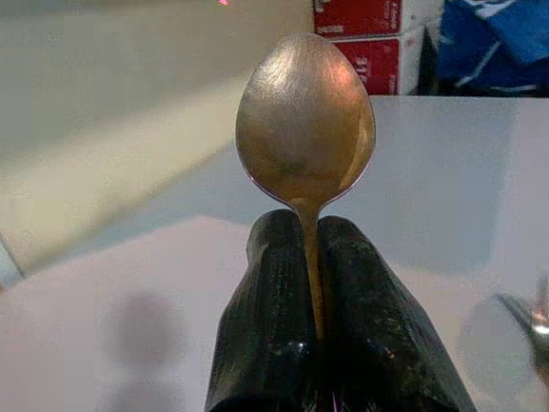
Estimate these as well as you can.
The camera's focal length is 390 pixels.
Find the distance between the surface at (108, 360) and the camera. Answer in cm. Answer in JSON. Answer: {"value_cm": 24.4}
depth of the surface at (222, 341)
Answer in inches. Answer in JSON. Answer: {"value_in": 2.5}
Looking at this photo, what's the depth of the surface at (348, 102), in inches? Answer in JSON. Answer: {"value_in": 4.5}
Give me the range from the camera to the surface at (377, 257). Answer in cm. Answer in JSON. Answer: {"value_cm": 7.4}
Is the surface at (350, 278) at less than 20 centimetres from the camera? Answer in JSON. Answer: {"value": true}
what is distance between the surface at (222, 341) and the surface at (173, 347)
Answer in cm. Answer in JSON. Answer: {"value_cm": 20.0}
